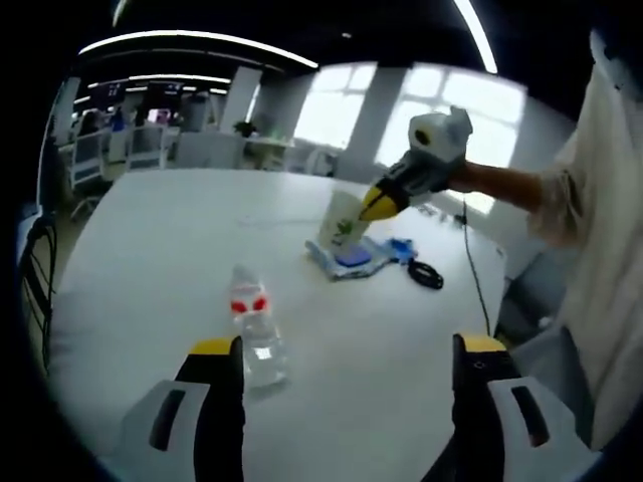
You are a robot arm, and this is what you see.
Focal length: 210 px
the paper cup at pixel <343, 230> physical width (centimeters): 6
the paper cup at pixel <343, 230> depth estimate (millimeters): 285
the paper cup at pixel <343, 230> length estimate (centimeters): 8
